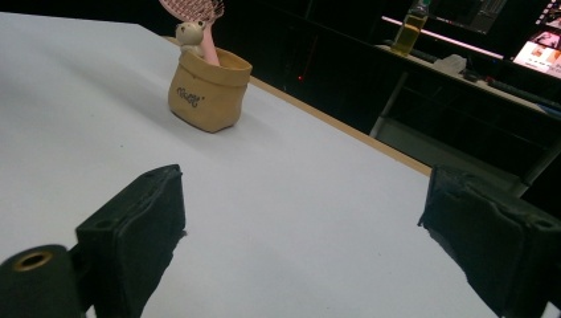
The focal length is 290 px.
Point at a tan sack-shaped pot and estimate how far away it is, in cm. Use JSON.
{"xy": [209, 86], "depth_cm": 29.8}
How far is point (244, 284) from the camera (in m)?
0.181
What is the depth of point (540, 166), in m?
1.371
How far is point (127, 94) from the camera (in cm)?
34.2
